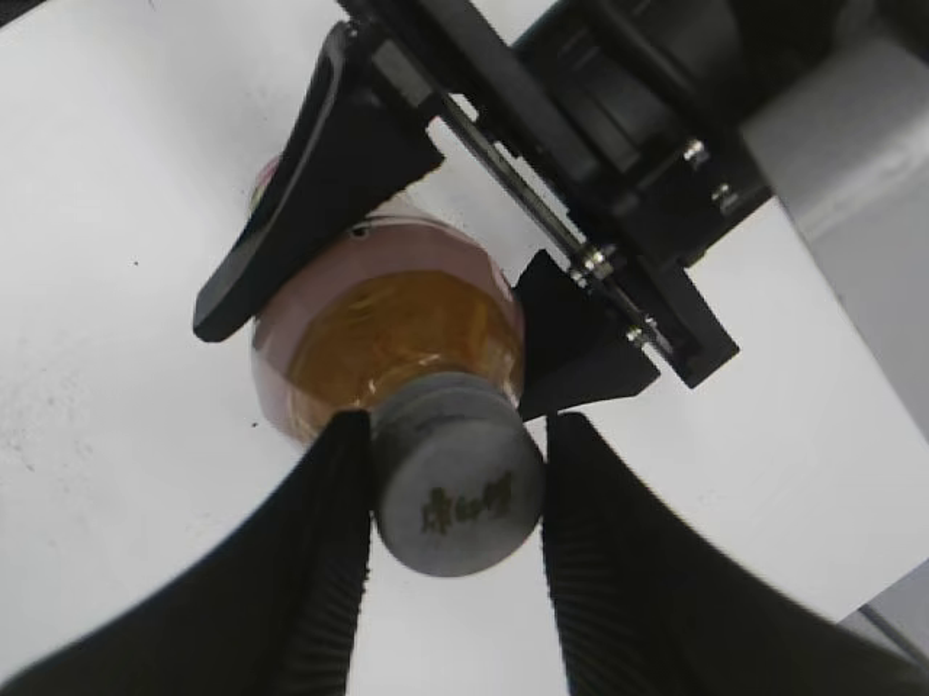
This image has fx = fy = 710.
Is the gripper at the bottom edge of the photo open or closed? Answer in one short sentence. It is partly open, with its two fingers on either side of a cap.
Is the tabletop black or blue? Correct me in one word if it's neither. White
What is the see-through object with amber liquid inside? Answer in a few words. A bottle
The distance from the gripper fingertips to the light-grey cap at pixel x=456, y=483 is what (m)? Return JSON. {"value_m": 0.012}
